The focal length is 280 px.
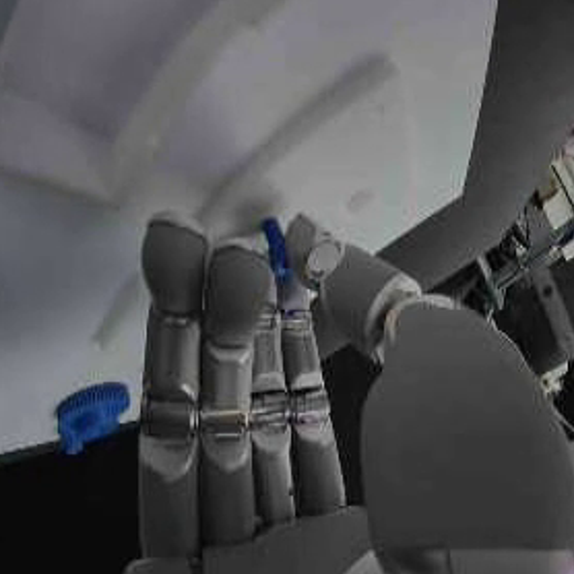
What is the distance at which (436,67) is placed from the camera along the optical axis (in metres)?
0.093

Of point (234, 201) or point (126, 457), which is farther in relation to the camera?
point (126, 457)

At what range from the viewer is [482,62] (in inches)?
3.69

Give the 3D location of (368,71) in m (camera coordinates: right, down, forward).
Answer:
(0.025, -0.062, 0.087)

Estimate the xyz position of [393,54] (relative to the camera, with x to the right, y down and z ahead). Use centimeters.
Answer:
(3.4, -6.8, 8.4)

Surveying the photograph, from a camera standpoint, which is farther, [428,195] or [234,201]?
[428,195]

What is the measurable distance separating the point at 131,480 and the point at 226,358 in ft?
1.117

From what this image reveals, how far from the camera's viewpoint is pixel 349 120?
0.330ft

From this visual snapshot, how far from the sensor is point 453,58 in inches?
3.54

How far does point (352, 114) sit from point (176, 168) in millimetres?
64

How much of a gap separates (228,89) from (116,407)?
194 mm

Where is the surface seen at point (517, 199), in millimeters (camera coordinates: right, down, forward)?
(295, -109, 284)

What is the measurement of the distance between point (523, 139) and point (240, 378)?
0.828ft

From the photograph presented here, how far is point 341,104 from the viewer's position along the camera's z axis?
0.094 meters

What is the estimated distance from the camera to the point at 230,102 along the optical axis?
0.267ft

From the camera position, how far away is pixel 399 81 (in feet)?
0.303

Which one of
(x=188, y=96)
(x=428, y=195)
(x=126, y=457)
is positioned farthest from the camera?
(x=126, y=457)

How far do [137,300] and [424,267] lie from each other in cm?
37.0

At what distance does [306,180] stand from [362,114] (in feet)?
0.104

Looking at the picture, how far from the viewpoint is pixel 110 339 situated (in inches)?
5.38

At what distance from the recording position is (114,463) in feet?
0.971

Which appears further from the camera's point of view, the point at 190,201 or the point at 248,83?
the point at 190,201

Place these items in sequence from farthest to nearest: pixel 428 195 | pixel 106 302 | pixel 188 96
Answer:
pixel 428 195 > pixel 106 302 > pixel 188 96
